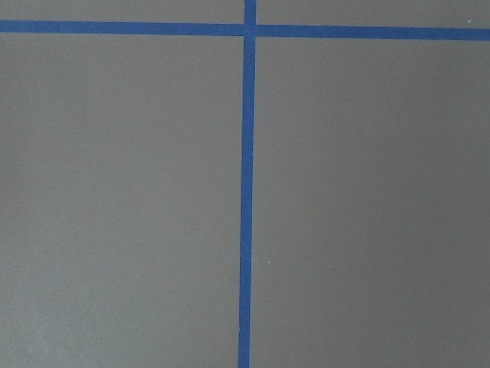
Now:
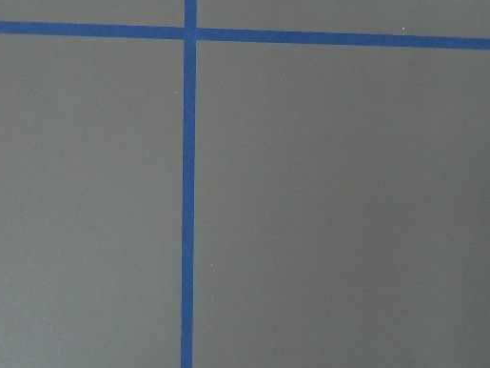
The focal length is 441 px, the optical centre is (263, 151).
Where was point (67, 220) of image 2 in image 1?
[128, 215]
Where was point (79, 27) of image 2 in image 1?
[142, 25]
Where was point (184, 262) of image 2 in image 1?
[241, 259]
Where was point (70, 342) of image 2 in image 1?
[130, 336]
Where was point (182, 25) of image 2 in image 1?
[242, 22]
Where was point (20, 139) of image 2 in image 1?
[85, 136]
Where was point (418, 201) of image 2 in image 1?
[484, 201]
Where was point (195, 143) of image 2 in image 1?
[254, 140]
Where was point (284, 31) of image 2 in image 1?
[345, 27]
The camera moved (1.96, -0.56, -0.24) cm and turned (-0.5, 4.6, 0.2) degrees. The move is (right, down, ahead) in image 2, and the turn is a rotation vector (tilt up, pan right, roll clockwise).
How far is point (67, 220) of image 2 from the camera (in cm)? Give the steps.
Match in image 1: (128, 215)
Lens distortion: small
Without the rotation = (128, 215) rotated by (0.5, -4.6, -0.2) degrees = (89, 213)
Shift in x = 89 − 67 = 22 px
Pixels from centre = 89 − 263 = -174 px
Depth = (focal length × move right − pixels from centre × move ahead) ÷ shift = (441 × 1.96 − (-174) × (-0.24)) ÷ 22 = (864.36 − 41.76) ÷ 22 = 822.6 ÷ 22 = 37.4 cm
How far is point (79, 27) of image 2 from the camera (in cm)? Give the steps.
Match in image 1: (142, 25)
Lens distortion: small
Without the rotation = (142, 25) rotated by (0.5, -4.6, -0.2) degrees = (102, 18)
Shift in x = 102 − 79 = 23 px
Pixels from centre = 102 − 263 = -161 px
Depth = (focal length × move right − pixels from centre × move ahead) ÷ shift = (441 × 1.96 − (-161) × (-0.24)) ÷ 23 = (864.36 − 38.64) ÷ 23 = 825.72 ÷ 23 = 35.9 cm
